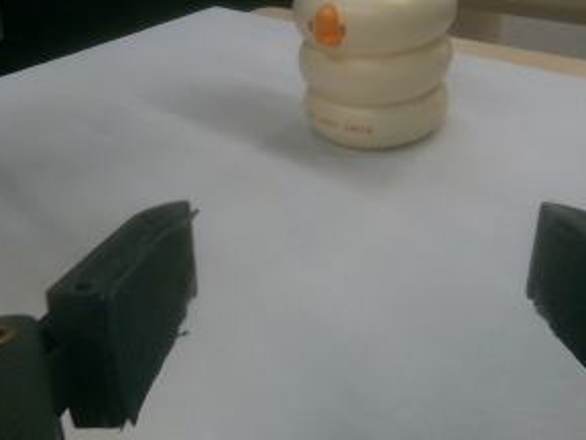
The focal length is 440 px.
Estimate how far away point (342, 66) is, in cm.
26.6
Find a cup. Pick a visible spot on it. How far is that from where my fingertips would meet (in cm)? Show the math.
Where the fingertips would meet: at (357, 229), depth ~ 11.2 cm
Cup: at (375, 51), depth ~ 25.6 cm
Forward = object depth - fingertip depth = 25.6 - 11.2 = 14.4 cm
Right of the fingertips ~ 2.2 cm
Down from the fingertips ~ -9.2 cm
Distance = sqrt(forward**2 + right**2 + down**2) = sqrt(14.4**2 + 2.2**2 + (-9.2)**2) = 17.2 cm
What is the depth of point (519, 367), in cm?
17.2
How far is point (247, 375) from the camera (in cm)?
17.7
